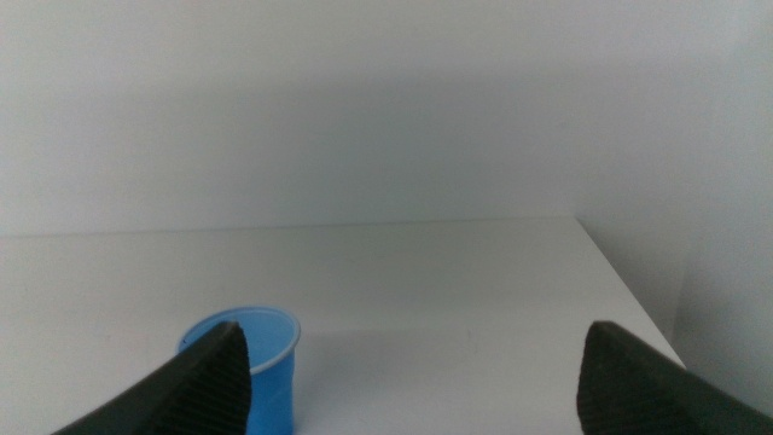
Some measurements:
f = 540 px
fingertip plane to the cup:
20.2 centimetres
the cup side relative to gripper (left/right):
Left
